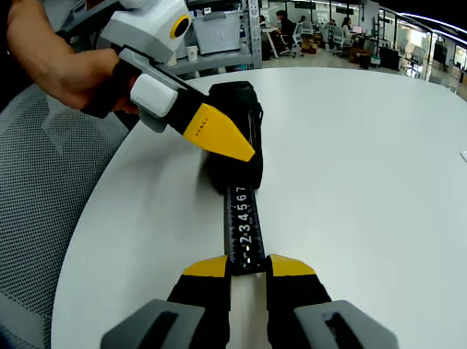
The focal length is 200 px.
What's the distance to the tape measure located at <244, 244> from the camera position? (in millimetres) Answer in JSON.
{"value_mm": 122}
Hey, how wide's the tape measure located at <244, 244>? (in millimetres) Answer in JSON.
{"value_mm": 25}
